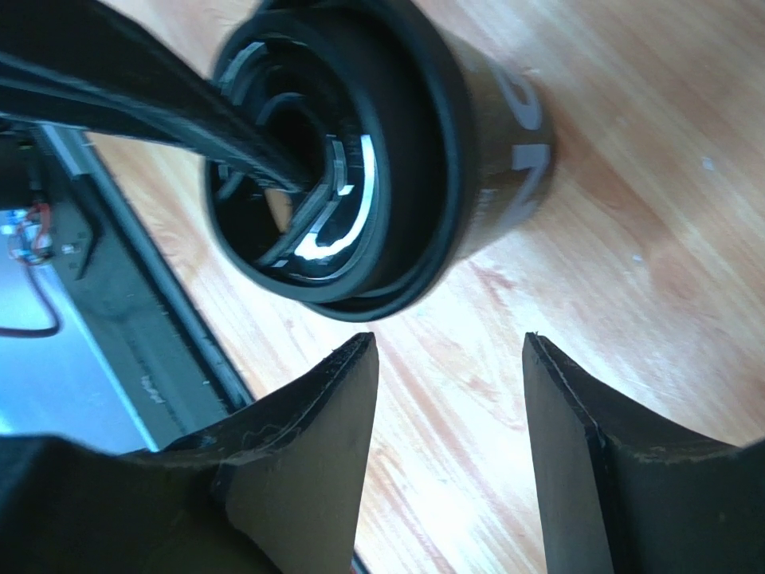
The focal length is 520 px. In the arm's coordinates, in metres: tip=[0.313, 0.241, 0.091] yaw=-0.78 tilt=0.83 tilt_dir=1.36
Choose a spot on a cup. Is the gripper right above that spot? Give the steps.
Cup: at (497, 132)
Spot straight below the gripper: (545, 291)
Error right in the picture ≈ 0.011 m, after correcting for the viewing angle (in raw pixels, the point is left of the landing spot)
Error up in the picture ≈ 0.060 m
Picture right, in the arm's axes = (cos(yaw), sin(yaw)) = (cos(-0.78), sin(-0.78)) = (0.711, -0.703)
Picture up, in the arm's axes = (-sin(yaw), cos(yaw)) = (0.703, 0.711)
Move = error right · picture right + error up · picture up = 0.011 · (0.711, -0.703) + 0.060 · (0.703, 0.711) = (0.050, 0.035) m
Goal = tip + move = (0.313, 0.241) + (0.050, 0.035) = (0.363, 0.276) m
Distance to move = √(0.050² + 0.035²) = 0.061 m
Lined up (within 0.02 m)? 0.061 ≥ 0.02, so no
